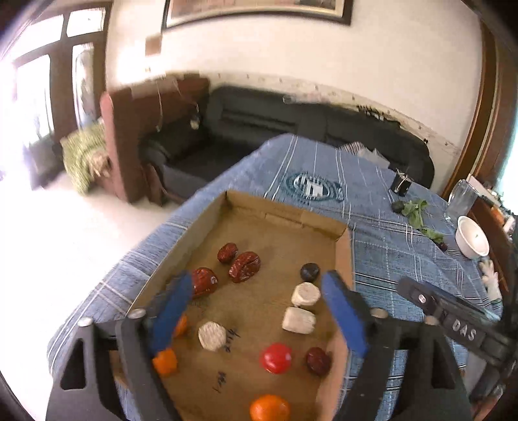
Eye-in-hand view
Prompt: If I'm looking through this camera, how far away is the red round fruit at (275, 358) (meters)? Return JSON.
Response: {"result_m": 0.145}

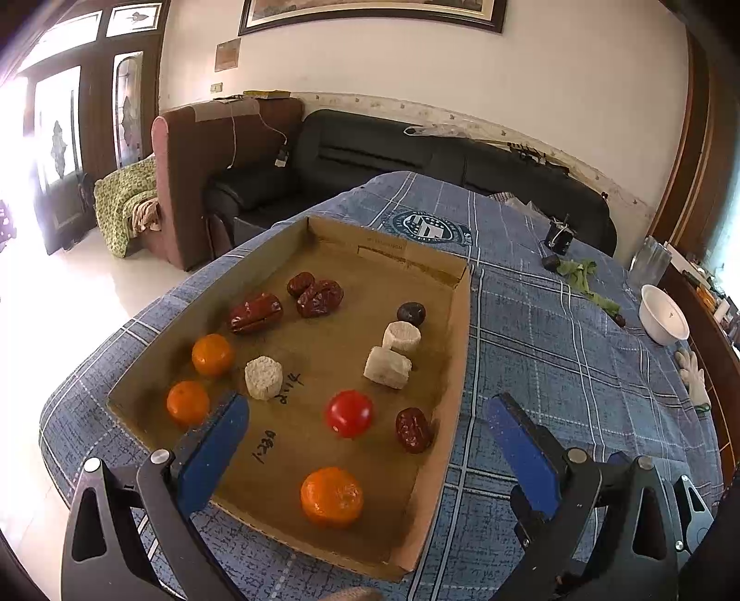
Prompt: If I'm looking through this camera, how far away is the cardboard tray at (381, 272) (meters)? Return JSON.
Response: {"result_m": 0.324}

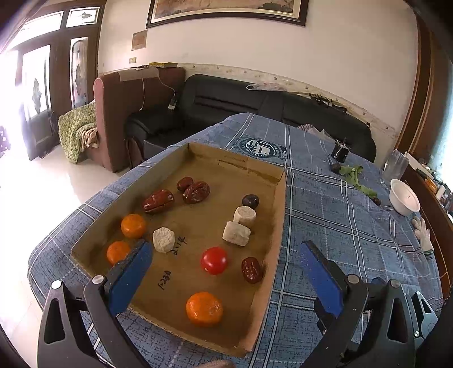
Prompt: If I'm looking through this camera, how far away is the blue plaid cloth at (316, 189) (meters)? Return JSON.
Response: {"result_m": 0.344}

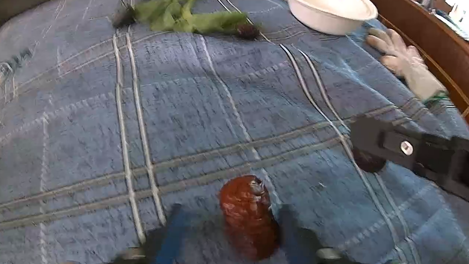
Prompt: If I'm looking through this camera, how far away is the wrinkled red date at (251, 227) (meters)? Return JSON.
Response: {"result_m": 0.104}

